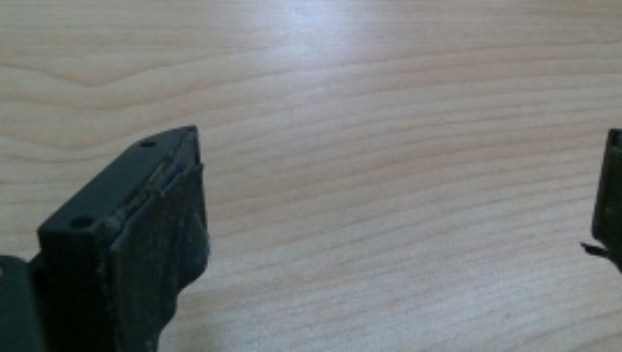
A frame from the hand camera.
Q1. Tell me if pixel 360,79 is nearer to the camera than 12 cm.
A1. nope

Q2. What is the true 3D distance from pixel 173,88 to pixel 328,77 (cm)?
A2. 5.1 cm

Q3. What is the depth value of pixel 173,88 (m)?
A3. 0.158 m

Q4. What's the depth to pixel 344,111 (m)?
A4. 0.162 m

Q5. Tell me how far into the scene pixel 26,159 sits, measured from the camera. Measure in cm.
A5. 13.5 cm

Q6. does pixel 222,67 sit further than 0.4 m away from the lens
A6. nope

